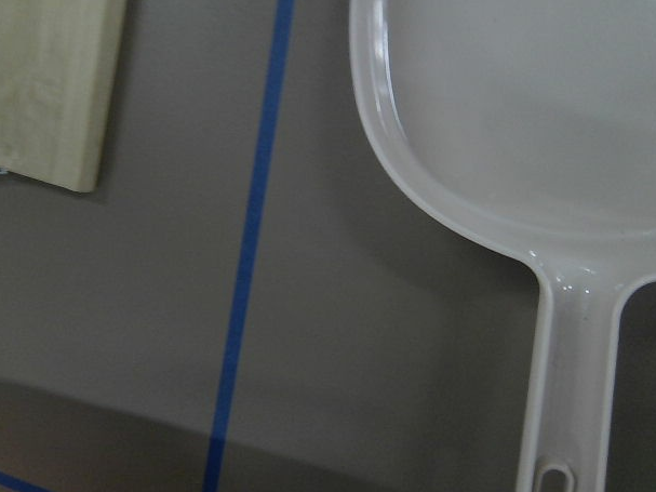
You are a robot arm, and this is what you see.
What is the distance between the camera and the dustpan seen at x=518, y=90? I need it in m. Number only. 0.262
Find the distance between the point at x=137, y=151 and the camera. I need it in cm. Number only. 31.4
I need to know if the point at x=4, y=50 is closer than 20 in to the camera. Yes.
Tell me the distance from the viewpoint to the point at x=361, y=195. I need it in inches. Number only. 11.3
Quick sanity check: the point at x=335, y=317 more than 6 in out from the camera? Yes.
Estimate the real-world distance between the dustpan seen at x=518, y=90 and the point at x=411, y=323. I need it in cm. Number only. 13.8
